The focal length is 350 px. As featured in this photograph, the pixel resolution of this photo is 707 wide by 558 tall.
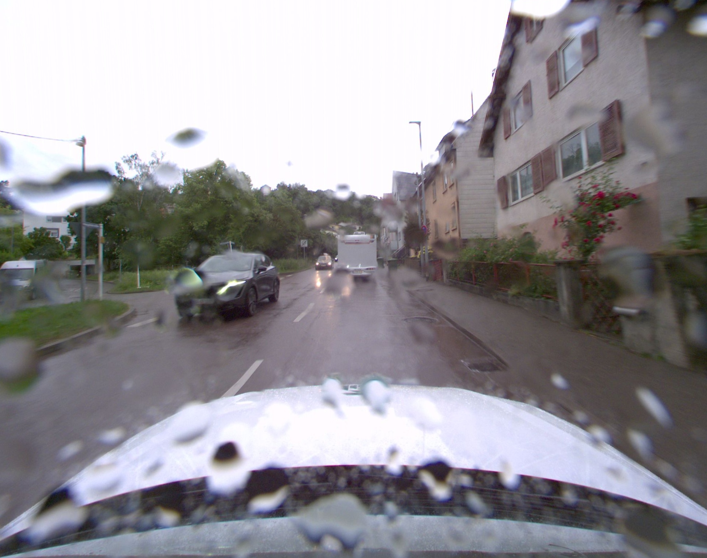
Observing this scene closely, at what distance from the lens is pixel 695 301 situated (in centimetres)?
433

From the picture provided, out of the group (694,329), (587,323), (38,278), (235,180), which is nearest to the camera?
(694,329)

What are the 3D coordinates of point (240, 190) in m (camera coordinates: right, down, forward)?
(-13.23, -10.28, 40.21)

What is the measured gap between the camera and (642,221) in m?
7.58

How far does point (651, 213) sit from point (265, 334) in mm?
8326

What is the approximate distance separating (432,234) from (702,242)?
2332 cm

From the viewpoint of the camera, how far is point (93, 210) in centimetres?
4733

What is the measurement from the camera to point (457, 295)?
11.4m

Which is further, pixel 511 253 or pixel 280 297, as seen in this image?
pixel 280 297

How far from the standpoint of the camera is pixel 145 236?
4412 centimetres

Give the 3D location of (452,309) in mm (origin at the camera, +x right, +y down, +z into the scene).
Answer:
(2421, 699, 8699)

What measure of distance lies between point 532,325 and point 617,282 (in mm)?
1743

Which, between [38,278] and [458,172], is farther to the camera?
[38,278]

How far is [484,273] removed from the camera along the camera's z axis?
10.9 m

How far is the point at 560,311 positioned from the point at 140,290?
25587 mm

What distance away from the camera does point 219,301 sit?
344 inches

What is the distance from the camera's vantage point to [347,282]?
19472mm

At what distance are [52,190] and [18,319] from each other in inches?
3450

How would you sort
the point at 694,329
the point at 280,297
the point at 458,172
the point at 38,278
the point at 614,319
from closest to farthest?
the point at 694,329 < the point at 614,319 < the point at 280,297 < the point at 458,172 < the point at 38,278

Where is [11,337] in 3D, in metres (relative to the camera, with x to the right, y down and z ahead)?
(-5.74, 0.95, 5.97)

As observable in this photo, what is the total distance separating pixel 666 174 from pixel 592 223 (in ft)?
6.37

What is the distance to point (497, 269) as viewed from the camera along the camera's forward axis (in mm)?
9984

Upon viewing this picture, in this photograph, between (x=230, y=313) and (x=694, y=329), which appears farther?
(x=230, y=313)
